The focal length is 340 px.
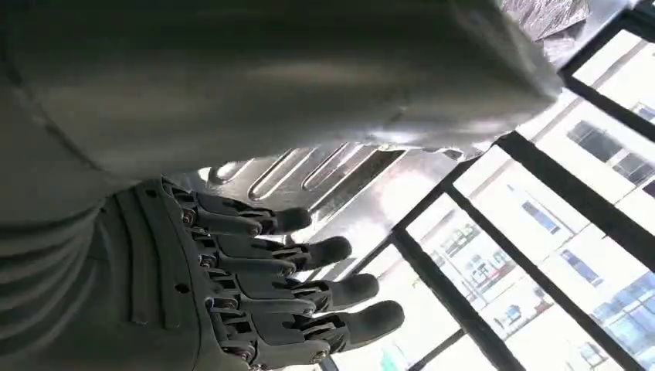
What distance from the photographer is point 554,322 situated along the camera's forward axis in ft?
8.998

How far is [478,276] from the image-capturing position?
3126mm

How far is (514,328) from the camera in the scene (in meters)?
2.892

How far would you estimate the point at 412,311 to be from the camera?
3.385 metres

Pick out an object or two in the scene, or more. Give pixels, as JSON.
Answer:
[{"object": "ribbed tray", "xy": [308, 174]}, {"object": "parcel", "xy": [269, 78]}]

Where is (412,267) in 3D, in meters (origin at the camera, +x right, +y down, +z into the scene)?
(0.857, 0.820, 3.416)

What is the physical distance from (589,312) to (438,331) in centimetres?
123.7

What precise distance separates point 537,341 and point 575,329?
29.4cm

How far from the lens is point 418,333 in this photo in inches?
130.49

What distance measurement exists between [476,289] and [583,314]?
2.636ft

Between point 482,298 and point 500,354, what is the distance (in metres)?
0.472

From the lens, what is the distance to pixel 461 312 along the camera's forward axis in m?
3.103

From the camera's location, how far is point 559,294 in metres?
2.750

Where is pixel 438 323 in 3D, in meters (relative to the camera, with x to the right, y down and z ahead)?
(1.068, 1.318, 3.229)

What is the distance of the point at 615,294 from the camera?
256.1cm
